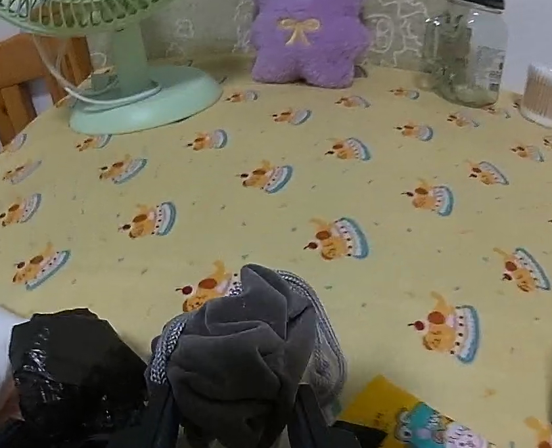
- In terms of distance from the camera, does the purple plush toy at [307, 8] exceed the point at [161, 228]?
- yes
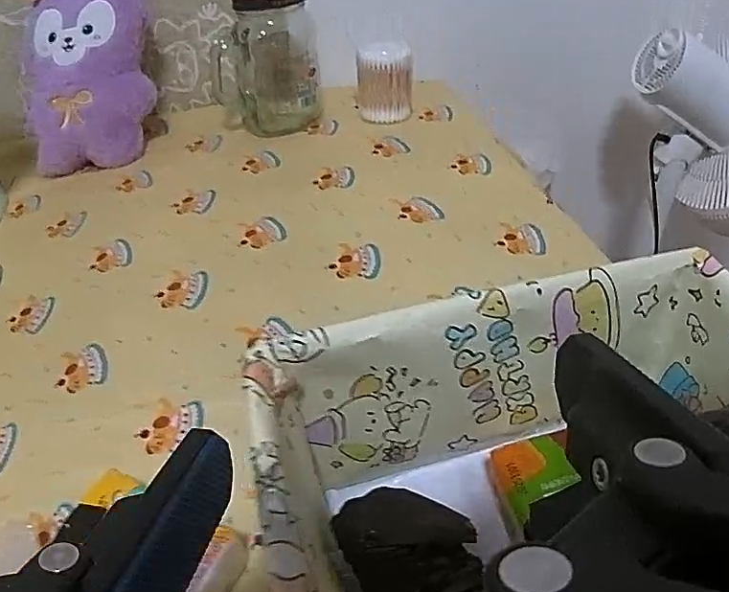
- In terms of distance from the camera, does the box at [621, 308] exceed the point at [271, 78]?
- no
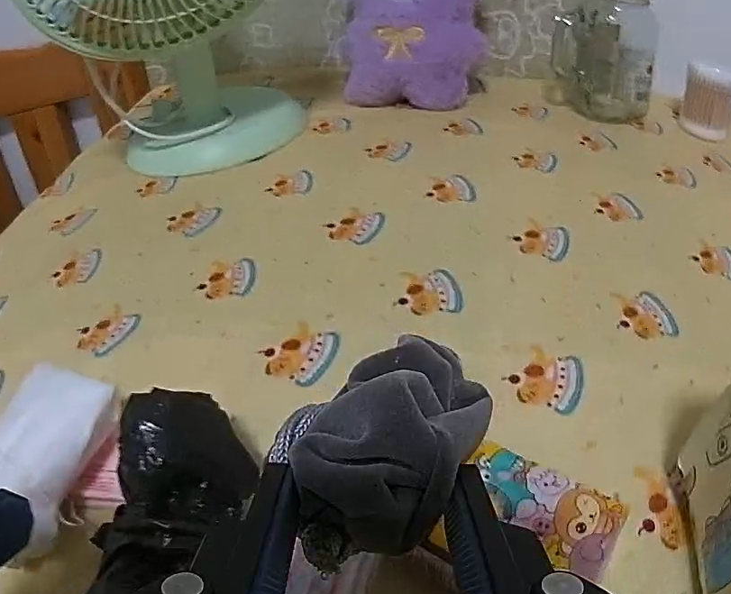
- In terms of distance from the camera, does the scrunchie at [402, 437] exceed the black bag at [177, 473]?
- no
